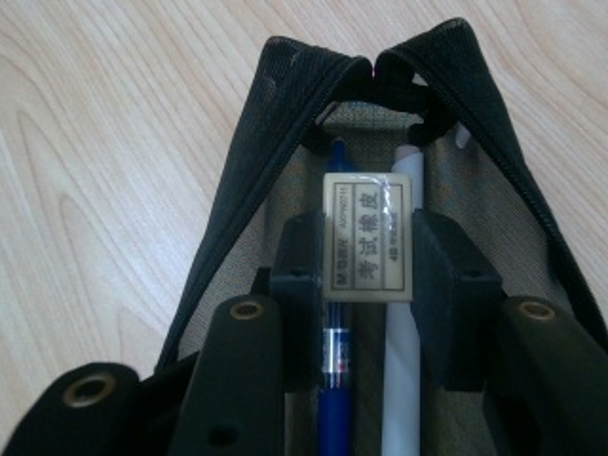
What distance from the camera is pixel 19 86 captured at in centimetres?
20.2

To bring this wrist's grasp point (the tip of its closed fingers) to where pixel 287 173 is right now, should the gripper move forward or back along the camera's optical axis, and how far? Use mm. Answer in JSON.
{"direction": "forward", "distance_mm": 57}

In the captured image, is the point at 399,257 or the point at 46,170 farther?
the point at 46,170

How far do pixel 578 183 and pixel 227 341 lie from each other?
15.8 centimetres

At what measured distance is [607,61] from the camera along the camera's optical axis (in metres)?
0.169

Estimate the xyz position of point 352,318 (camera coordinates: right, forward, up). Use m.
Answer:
(0.018, 0.154, -0.034)

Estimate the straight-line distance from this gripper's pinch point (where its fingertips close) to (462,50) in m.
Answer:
0.063

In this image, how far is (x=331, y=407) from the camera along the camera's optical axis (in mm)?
142

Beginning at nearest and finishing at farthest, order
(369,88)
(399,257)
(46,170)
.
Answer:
1. (399,257)
2. (369,88)
3. (46,170)

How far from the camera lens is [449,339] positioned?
0.076 m

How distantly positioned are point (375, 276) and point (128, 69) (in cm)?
16.3

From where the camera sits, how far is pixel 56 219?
0.183 meters

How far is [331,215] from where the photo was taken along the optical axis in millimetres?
107

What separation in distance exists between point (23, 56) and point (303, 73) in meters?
0.170

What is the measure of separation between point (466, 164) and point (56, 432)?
0.514 ft

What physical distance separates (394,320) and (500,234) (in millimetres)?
57

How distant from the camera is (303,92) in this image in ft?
0.358

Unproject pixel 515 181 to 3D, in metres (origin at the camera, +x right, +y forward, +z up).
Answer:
(0.054, 0.102, 0.012)

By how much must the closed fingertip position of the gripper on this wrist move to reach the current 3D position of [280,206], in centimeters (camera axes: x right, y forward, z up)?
(-2.4, 5.4, 1.5)

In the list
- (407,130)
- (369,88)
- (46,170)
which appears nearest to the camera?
(369,88)

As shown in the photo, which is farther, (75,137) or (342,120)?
(75,137)

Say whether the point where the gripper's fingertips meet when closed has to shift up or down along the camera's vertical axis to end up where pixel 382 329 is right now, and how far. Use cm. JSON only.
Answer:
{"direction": "down", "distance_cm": 3.1}

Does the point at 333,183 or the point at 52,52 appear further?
the point at 52,52

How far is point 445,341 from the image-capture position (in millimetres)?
78

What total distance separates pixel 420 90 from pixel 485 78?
29 millimetres

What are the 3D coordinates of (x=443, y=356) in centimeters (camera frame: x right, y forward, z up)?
(2.7, 7.8, -2.5)

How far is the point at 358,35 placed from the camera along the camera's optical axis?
0.612 feet
